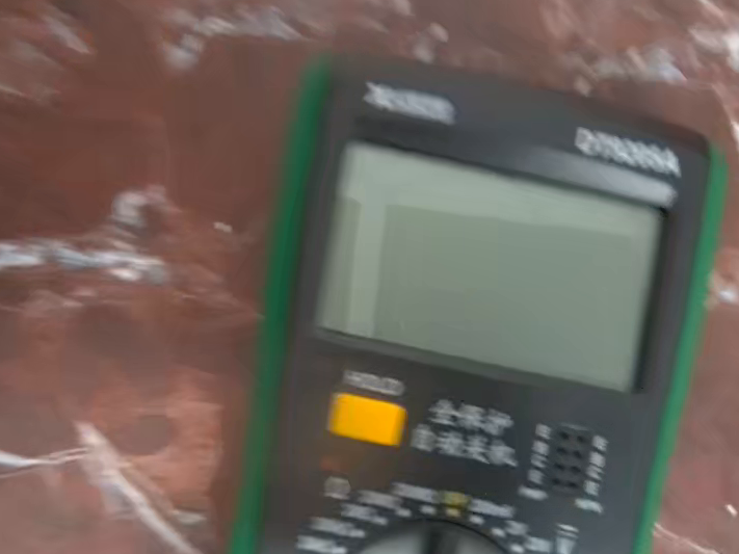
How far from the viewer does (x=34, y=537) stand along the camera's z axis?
156mm

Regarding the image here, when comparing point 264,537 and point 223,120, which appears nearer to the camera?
point 264,537

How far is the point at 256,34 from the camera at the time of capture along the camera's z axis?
0.163 metres

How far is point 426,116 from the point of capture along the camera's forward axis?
0.444ft

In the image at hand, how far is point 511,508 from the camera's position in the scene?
0.129 metres

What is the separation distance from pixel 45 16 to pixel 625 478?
15.5 cm

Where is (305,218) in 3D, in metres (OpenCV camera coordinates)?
(-0.013, -0.010, 0.135)

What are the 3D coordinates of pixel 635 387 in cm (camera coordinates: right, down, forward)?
(5.1, 2.0, 13.5)

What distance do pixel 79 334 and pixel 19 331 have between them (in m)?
0.014

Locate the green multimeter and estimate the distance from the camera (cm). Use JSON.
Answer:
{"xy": [467, 413], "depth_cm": 13.0}

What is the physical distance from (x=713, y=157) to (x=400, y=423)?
7.9 centimetres

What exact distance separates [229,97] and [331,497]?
0.088 m

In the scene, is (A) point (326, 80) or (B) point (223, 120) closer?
(A) point (326, 80)

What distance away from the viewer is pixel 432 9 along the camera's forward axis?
165mm

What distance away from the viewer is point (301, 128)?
0.450 ft

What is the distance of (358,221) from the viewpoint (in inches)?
5.34

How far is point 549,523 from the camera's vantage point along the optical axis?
0.129 meters
